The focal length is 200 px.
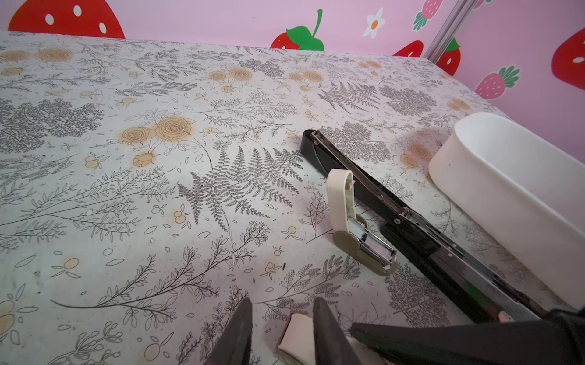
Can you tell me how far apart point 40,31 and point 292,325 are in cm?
56.4

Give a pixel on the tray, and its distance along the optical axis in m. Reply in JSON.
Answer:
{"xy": [507, 189], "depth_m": 0.216}

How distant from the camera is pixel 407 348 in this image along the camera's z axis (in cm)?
9.6

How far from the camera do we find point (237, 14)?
16.50 inches

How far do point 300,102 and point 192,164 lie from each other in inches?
8.29

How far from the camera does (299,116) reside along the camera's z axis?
0.322 meters

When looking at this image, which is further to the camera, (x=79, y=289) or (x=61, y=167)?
(x=61, y=167)

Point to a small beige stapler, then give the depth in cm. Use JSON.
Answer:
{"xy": [340, 202], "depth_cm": 17.0}

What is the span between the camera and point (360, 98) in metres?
0.400

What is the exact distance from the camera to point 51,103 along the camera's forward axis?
0.241 meters

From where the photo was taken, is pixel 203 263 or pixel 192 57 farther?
pixel 192 57

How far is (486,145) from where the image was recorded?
32.3 centimetres

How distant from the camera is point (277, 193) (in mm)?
229

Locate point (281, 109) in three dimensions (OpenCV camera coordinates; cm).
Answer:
(-0.5, -12.1, 32.4)

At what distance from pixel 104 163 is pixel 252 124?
172mm

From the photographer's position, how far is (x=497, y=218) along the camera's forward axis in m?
0.235

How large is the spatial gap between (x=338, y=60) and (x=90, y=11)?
0.479m

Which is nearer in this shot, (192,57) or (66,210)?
(66,210)

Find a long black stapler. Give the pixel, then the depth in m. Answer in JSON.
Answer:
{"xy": [380, 196], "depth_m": 0.221}

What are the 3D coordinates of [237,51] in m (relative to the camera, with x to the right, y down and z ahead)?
(-0.094, -0.264, 0.412)
